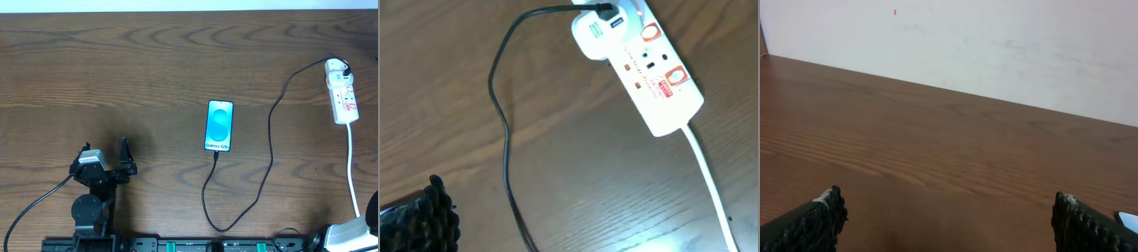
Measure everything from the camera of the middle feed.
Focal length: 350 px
| the socket near (635,59) left/right of gripper | right |
| depth reading for the socket near (635,59) | 37.1 cm |
